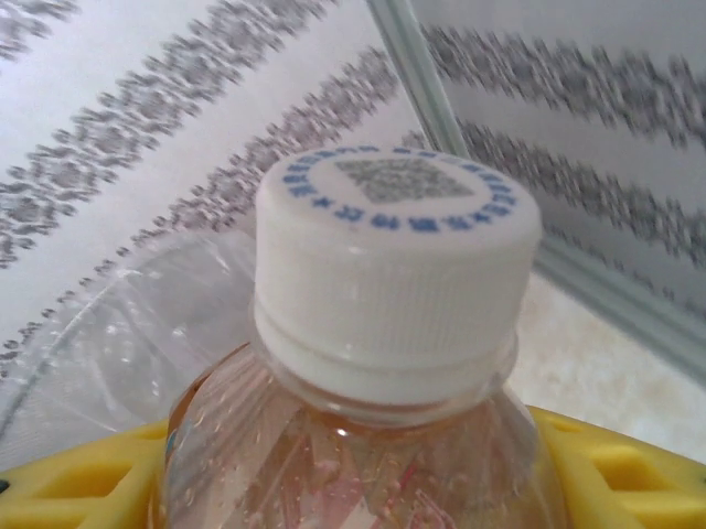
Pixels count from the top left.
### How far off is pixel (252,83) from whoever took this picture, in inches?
About 19.6 in

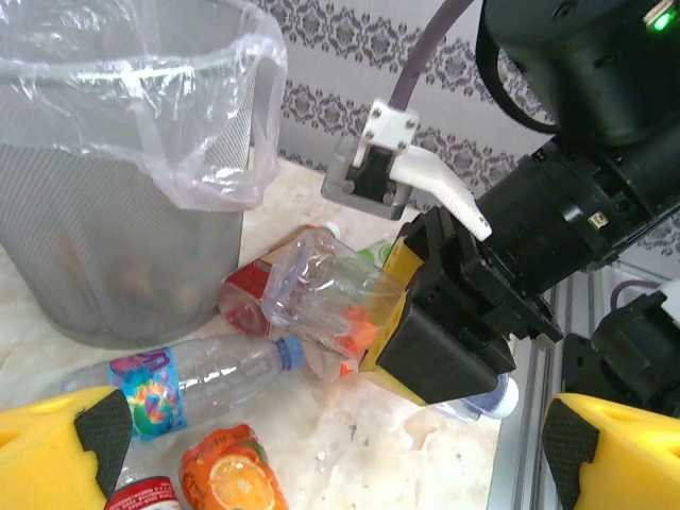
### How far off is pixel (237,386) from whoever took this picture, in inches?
About 14.2 in

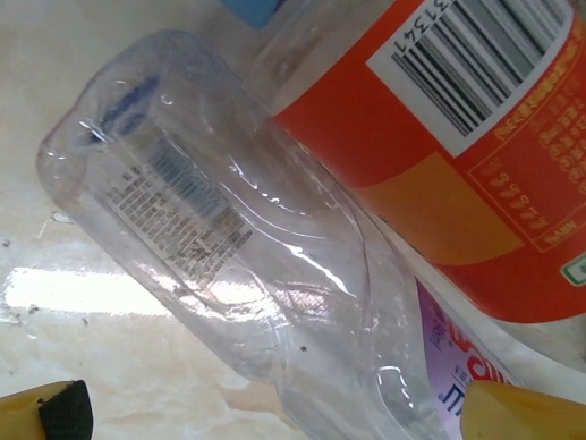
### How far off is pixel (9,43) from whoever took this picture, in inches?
About 5.2 in

